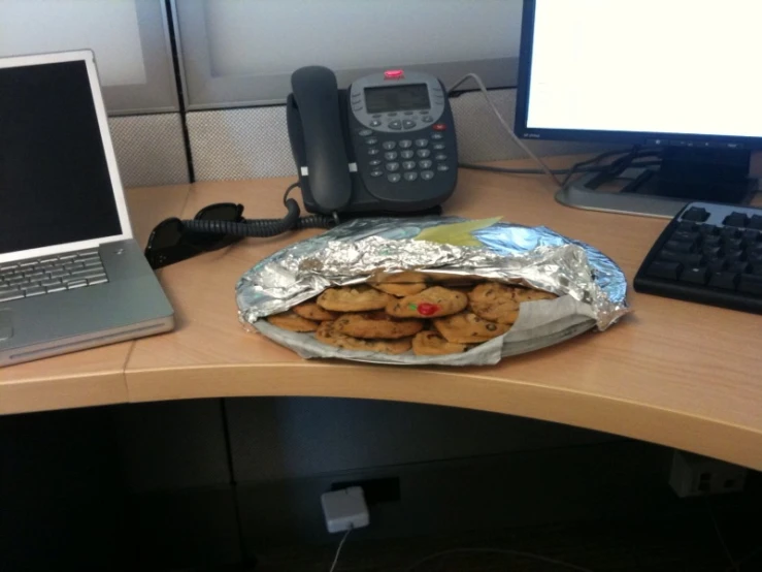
<question>Determine the length of the plate of cookies @ (420,296).
A) 38 centimeters
B) 24 centimeters</question>
<answer>A) 38 centimeters</answer>
<question>How far does the camera sit from the plate of cookies @ (420,296)?
A) 109 centimeters
B) 301 centimeters
C) 66 centimeters
D) 181 centimeters</question>
<answer>A) 109 centimeters</answer>
<question>Give the true size of the aluminum foil wrapper @ (484,260) along its longest axis.
A) 25 centimeters
B) 39 centimeters</question>
<answer>B) 39 centimeters</answer>
<question>Give the depth of the coiled phone cord @ (263,224) relative to the camera.
A) 515 centimeters
B) 1022 centimeters
C) 259 centimeters
D) 131 centimeters</question>
<answer>D) 131 centimeters</answer>
